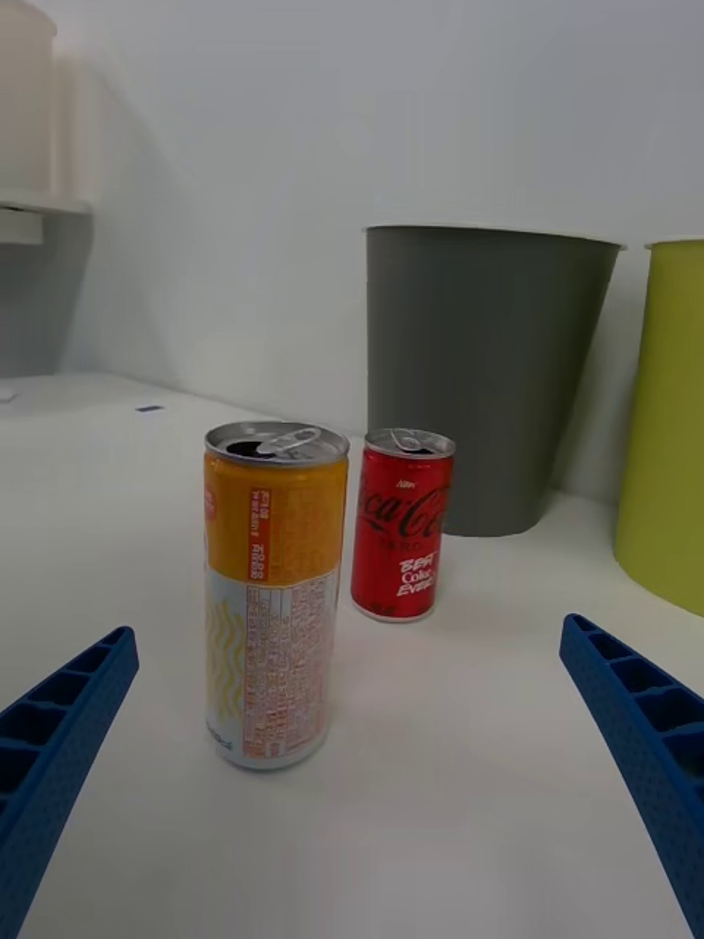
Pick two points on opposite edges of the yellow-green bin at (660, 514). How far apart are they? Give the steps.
Physical size ≈ 23.1 cm
Opposite edges: (659, 242), (659, 594)
Apparent size = 594 - 242 = 352 px
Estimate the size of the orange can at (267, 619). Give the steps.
Physical size ≈ 13.9 cm
Opposite edges: (259, 768), (278, 421)
Apparent size = √((278 - 259)² + (768 - 421)²) = 348 px
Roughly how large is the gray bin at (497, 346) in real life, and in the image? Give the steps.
Physical size ≈ 22.4 cm
Opposite edges: (476, 534), (493, 230)
Apparent size = √((493 - 476)² + (534 - 230)²) = 304 px
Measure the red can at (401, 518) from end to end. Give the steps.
Physical size ≈ 11.0 cm
Opposite edges: (392, 619), (410, 430)
Apparent size = √((410 - 392)² + (619 - 430)²) = 190 px
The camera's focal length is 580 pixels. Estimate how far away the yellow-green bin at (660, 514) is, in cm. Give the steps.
Distance from the camera = focal length · physical size / apparent size = 580 · 23.1 / 352 = 38.1 cm
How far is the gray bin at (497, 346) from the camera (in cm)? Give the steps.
Distance from the camera = focal length · physical size / apparent size = 580 · 22.4 / 304 = 42.7 cm
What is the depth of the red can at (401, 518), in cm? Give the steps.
Distance from the camera = focal length · physical size / apparent size = 580 · 11.0 / 190 = 33.6 cm
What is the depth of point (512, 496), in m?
0.454
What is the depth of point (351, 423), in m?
0.718
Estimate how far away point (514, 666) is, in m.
0.307
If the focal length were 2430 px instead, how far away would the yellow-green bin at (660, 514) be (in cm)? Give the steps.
Distance from the camera = focal length · physical size / apparent size = 2430 · 23.1 / 352 = 159.5 cm
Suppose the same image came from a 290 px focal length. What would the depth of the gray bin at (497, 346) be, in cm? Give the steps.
Distance from the camera = focal length · physical size / apparent size = 290 · 22.4 / 304 = 21.4 cm
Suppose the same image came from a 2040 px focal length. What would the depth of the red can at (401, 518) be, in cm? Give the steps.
Distance from the camera = focal length · physical size / apparent size = 2040 · 11.0 / 190 = 118.1 cm
